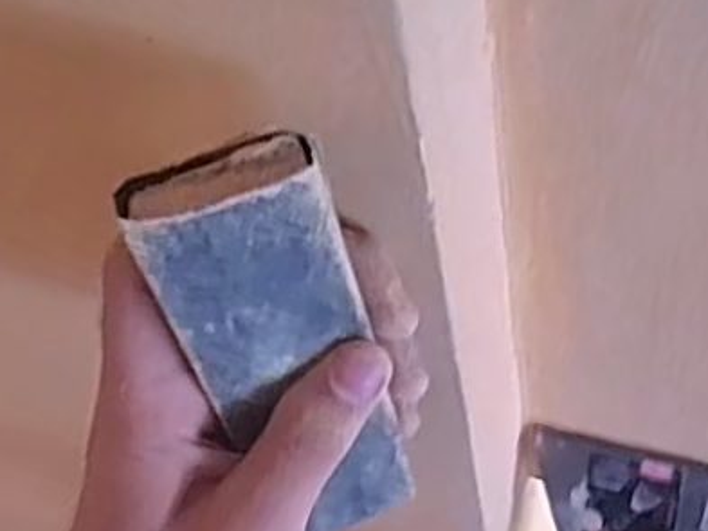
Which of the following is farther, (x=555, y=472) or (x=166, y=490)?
(x=555, y=472)

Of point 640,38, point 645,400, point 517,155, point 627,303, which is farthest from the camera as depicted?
point 645,400

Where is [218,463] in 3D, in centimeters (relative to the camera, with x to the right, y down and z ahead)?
(-3.3, 4.9, 27.3)

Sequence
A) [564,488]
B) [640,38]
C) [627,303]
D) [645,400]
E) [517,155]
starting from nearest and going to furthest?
[640,38] → [517,155] → [627,303] → [645,400] → [564,488]

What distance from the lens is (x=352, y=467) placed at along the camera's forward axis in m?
0.301

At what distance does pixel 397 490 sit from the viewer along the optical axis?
0.312 meters

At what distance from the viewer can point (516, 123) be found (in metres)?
0.298

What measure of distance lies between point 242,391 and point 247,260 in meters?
0.044

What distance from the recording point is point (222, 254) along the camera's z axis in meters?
0.232

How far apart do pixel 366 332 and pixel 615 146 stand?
9.0cm

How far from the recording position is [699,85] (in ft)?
0.861

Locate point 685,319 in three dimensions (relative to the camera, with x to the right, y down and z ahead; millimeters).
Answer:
(109, 18, 345)

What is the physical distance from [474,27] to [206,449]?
0.415ft

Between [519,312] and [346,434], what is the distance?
12.8 centimetres

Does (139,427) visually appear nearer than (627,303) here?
Yes

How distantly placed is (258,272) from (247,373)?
33 mm

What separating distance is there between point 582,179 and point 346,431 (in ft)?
0.343

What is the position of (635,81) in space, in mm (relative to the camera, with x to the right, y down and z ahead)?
(73, -48, 270)

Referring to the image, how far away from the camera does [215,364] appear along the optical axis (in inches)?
10.10

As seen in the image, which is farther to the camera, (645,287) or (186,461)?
(645,287)

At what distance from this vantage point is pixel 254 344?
10.05 inches

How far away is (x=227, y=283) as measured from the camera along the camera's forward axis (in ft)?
0.785

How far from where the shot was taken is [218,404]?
0.876 feet
